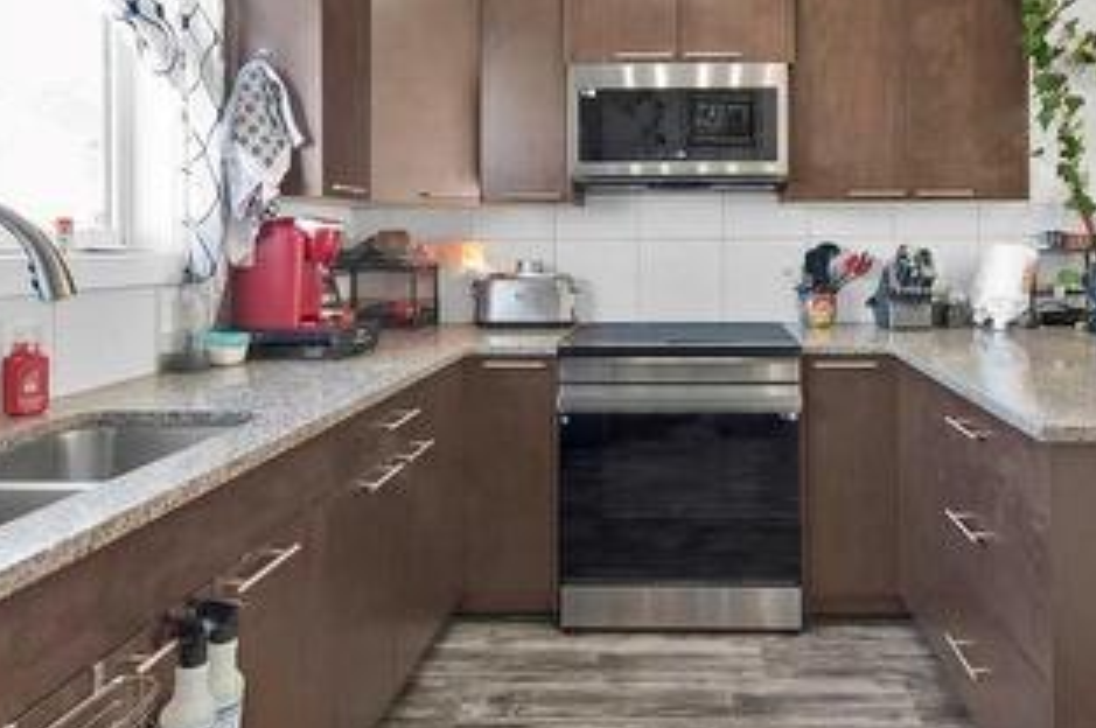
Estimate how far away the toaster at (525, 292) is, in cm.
335.7
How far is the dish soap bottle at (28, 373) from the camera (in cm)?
172.6
